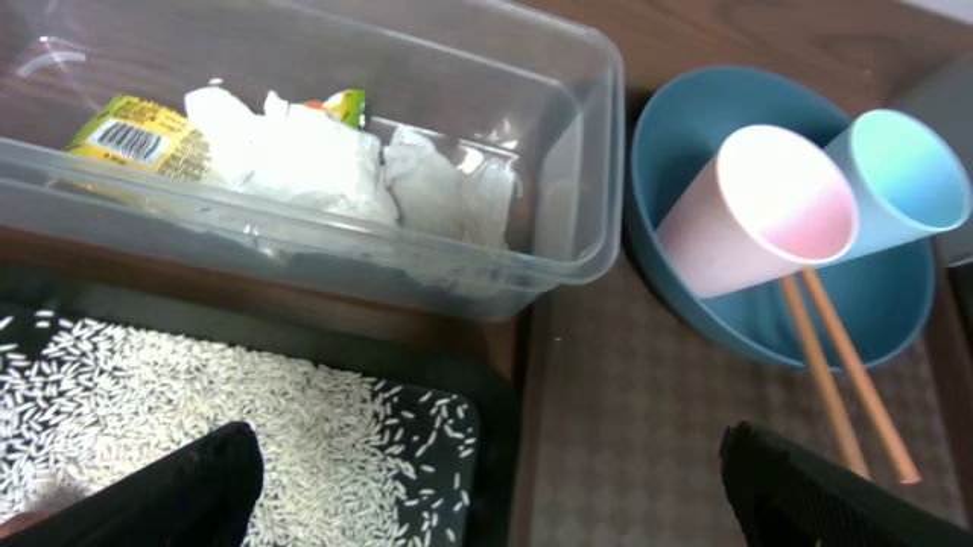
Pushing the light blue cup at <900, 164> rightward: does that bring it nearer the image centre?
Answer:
No
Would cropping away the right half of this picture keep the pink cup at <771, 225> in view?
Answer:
No
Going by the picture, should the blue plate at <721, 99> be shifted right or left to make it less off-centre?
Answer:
Left
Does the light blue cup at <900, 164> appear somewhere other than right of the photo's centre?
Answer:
No
